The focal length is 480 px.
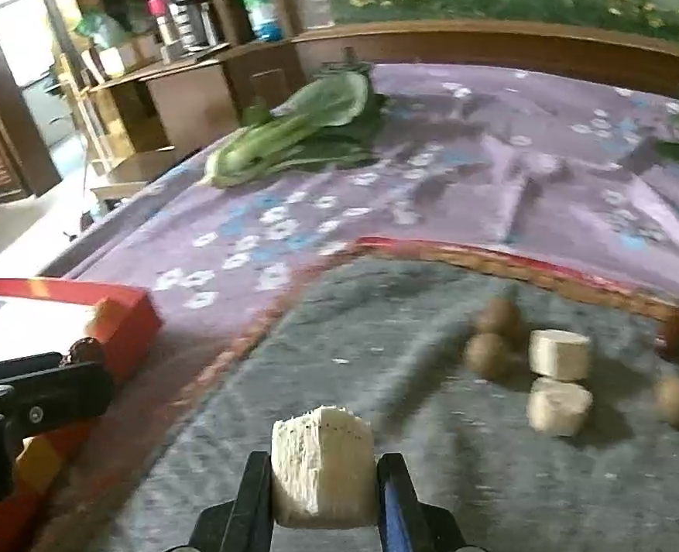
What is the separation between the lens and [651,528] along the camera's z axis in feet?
0.468

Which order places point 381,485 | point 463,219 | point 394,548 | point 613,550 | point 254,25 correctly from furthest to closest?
point 254,25, point 463,219, point 613,550, point 381,485, point 394,548

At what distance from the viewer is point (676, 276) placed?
0.250m

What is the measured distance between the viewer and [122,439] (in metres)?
0.229

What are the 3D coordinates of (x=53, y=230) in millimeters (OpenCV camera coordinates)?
(-1748, -340, 2559)

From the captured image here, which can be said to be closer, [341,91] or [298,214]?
[298,214]

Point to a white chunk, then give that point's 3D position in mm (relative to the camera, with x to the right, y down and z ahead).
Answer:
(324, 478), at (-3, 46, 101)

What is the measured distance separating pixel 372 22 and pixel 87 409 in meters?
1.467

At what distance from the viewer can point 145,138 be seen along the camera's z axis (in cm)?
211.8

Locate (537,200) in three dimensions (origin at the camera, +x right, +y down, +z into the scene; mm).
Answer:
(152, -62, 345)

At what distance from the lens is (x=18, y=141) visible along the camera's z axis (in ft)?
10.030

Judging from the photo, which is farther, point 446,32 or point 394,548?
point 446,32

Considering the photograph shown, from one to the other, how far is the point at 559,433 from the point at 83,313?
0.322 meters

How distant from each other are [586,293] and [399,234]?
13.9 centimetres

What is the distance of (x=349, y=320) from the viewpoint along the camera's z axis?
0.887 ft

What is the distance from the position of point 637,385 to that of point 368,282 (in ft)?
0.535

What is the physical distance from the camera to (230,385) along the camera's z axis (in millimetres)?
245

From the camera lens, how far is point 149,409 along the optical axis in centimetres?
24.5
